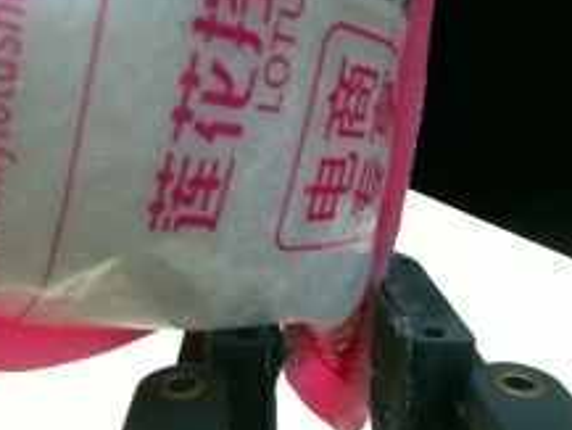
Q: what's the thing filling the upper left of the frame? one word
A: Bag
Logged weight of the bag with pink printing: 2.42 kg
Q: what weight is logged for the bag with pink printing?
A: The bag's logged weight is 2.42 kg.
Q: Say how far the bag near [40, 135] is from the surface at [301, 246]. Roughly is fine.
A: 0.04 m
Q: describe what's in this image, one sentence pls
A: A black two-jaw gripper is around the pink edge of a translucent white plastic bag with pink Chinese lettering, against a white surface and a dark background.
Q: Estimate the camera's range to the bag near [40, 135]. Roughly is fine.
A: 0.05 m
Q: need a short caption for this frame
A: Gripper at a pink-printed plastic bag
